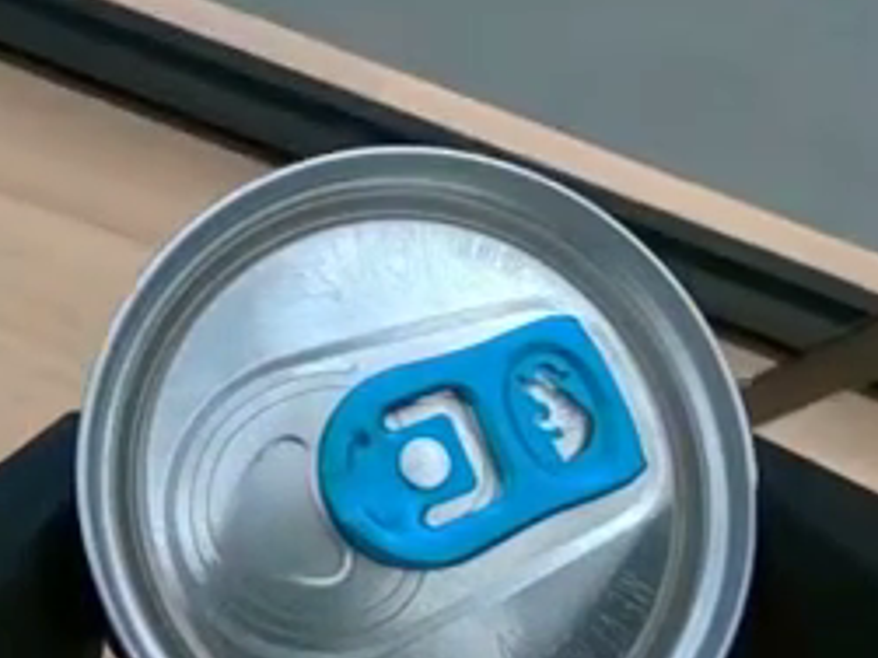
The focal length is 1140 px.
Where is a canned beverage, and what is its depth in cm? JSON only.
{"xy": [418, 460], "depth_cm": 8.8}
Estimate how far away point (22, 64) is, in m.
0.310
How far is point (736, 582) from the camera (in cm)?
8.5
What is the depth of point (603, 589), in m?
0.086
